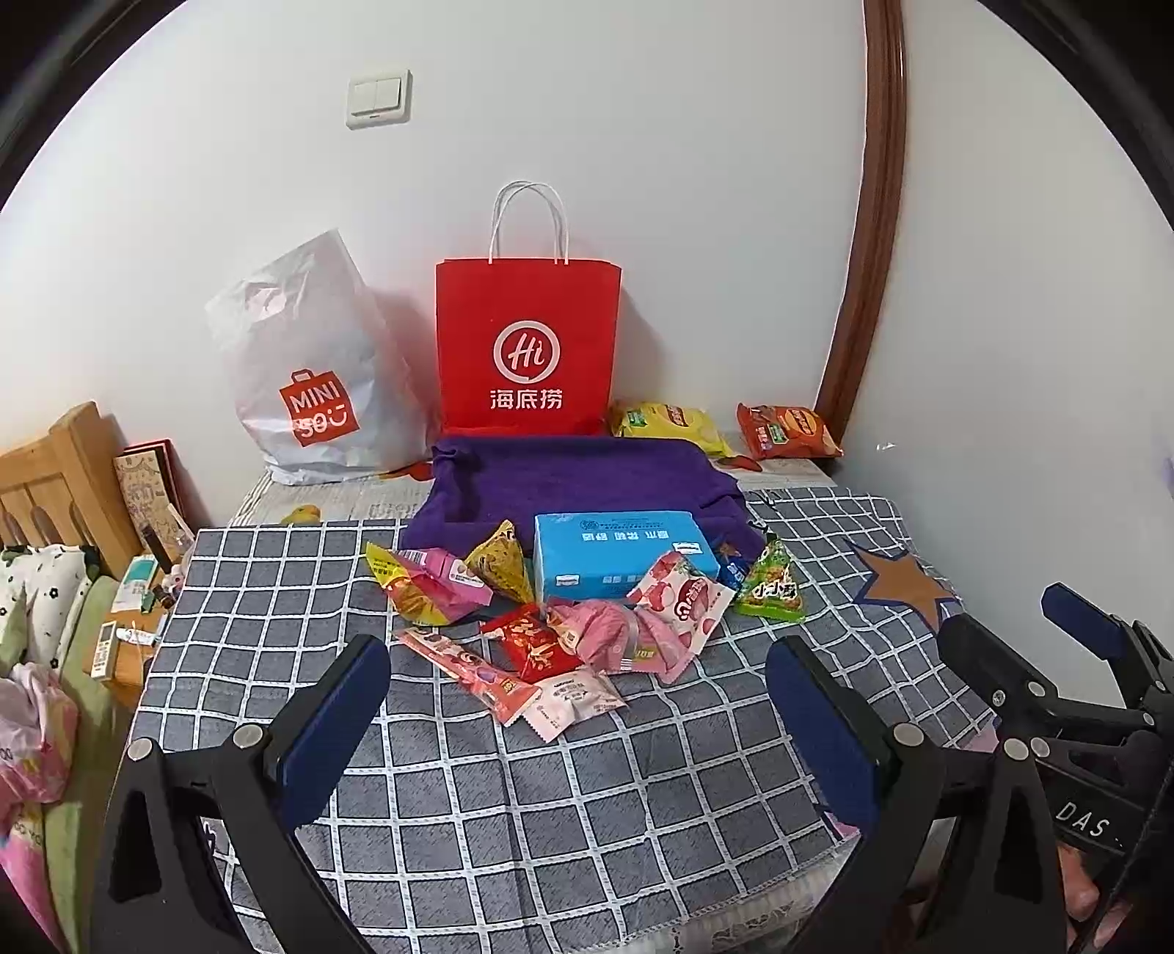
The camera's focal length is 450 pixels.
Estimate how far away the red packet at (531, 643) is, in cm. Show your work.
Actual size ~ 4.1 cm
Endpoints: (511, 661), (550, 628)
Apparent size = sqrt((550 - 511)**2 + (661 - 628)**2) = 51 px
Depth = focal length * actual size / apparent size = 450 * 4.1 / 51 = 36.2 cm
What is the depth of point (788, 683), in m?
0.09
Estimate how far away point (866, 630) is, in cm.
37.7
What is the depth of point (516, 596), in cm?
38.6
